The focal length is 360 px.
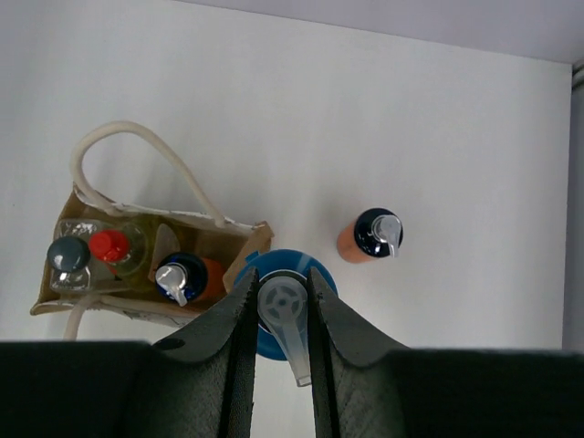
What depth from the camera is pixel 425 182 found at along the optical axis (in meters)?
0.54

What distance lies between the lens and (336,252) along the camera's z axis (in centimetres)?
52.0

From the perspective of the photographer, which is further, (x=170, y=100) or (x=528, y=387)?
(x=170, y=100)

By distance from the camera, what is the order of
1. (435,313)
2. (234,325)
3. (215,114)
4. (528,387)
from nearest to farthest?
(528,387)
(234,325)
(435,313)
(215,114)

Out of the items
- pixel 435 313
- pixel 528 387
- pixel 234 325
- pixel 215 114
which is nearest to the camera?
pixel 528 387

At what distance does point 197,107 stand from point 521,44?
1.698 feet

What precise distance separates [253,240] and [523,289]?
415 millimetres

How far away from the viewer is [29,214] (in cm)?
51.8

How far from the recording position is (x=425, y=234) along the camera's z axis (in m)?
0.53

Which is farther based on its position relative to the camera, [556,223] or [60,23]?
[60,23]

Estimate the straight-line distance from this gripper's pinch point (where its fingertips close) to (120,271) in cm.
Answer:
26.4

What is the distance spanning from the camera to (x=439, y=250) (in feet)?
1.72

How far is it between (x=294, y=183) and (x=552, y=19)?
433mm

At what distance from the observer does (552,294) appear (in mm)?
517

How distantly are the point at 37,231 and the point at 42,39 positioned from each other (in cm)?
31.2

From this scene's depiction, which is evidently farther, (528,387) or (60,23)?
(60,23)

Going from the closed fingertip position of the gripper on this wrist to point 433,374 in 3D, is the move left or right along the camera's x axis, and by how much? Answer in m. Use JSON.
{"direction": "right", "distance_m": 0.017}

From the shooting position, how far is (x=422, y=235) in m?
0.53

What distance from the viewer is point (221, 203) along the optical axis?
0.53m

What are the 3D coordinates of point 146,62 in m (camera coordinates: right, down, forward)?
(-0.231, -0.254, 0.563)

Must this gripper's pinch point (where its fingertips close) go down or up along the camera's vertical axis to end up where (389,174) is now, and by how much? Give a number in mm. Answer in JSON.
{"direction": "up", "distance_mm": 92}

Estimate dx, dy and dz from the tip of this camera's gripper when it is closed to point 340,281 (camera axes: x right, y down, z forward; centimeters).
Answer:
(7.4, 6.5, 36.5)

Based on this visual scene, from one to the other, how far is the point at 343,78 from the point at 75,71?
425 mm

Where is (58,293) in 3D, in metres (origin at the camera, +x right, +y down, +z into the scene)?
(-0.237, 0.072, 0.359)

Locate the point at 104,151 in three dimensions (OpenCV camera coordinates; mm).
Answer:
(-284, -108, 537)

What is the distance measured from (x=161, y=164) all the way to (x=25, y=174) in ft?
0.67

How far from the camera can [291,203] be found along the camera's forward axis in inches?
20.89
